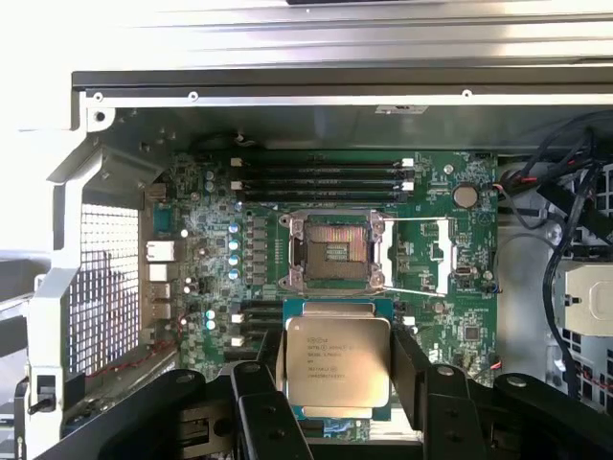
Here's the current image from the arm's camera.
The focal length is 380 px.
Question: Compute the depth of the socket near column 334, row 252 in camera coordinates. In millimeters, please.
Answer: Close to 331mm.

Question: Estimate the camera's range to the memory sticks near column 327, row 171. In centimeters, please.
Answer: Approximately 33.5cm.

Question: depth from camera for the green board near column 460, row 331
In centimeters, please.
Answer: 33.4cm, roughly.

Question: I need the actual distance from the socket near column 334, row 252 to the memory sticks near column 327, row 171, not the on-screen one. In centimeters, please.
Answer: About 7.2cm, straight-line.

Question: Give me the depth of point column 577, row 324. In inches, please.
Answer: Approximately 9.8in.

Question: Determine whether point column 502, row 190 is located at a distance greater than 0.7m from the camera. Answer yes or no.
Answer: No

